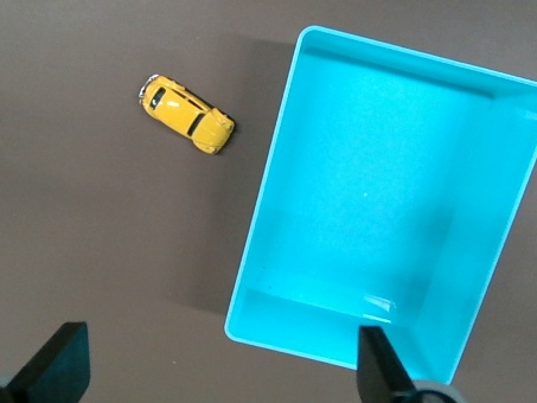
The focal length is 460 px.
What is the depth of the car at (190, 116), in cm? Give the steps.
True span ~ 11.2 cm
Opposite edges: (144, 85), (227, 141)
Span in the image = sqrt((227 - 144)**2 + (141 - 85)**2) = 100 px
Depth = focal length * true span / span in the image = 460 * 11.2 / 100 = 51.5 cm
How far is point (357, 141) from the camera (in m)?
0.528
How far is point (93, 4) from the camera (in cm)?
51.4
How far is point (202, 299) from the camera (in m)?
0.574
